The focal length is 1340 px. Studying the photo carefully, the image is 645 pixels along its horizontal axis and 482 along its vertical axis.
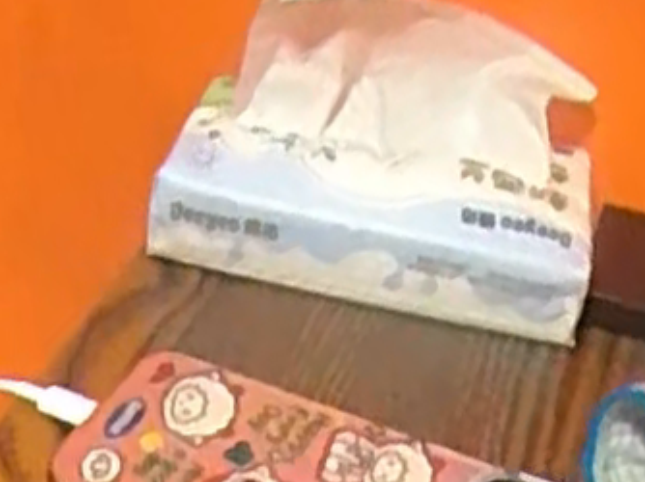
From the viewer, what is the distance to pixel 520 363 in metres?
0.45

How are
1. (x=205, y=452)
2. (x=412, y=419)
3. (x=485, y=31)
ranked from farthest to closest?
1. (x=485, y=31)
2. (x=412, y=419)
3. (x=205, y=452)

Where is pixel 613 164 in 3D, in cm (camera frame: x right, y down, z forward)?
(10.7, -2.8, 50.0)

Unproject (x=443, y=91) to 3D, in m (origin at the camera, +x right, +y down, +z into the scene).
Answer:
(0.043, -0.053, 0.480)

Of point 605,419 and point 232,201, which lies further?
point 232,201

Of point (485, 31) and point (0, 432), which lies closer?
point (0, 432)

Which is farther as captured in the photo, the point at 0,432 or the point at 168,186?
the point at 168,186

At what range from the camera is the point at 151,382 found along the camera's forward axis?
399 mm

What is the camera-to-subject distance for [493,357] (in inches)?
17.51

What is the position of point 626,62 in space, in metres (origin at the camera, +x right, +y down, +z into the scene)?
(0.106, -0.062, 0.479)

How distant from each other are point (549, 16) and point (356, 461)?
0.18 meters

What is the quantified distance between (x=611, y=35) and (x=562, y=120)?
0.04m

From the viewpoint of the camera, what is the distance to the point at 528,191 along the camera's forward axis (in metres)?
0.46

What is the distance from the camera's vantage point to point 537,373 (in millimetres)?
446

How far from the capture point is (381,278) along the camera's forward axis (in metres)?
0.45

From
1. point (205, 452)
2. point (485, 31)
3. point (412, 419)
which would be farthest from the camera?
point (485, 31)

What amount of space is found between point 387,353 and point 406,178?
0.06 metres

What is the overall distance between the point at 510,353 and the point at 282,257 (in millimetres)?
83

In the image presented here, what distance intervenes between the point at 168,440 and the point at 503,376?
4.71 inches

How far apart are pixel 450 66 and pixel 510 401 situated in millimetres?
123

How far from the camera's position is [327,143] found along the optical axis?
454 millimetres

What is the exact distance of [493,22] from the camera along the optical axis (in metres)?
0.47

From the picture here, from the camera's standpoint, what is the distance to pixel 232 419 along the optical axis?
1.276 feet
